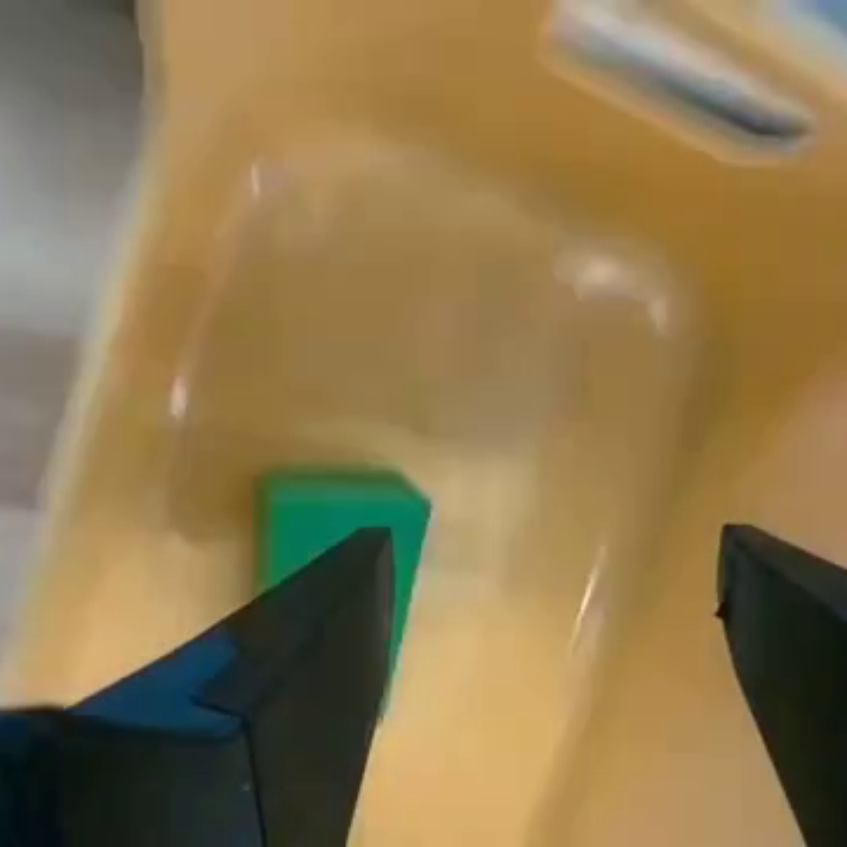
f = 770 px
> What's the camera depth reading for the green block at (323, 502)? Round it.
The camera is 0.15 metres from the green block at (323, 502).
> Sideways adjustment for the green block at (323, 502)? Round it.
Probably 0.04 metres left.
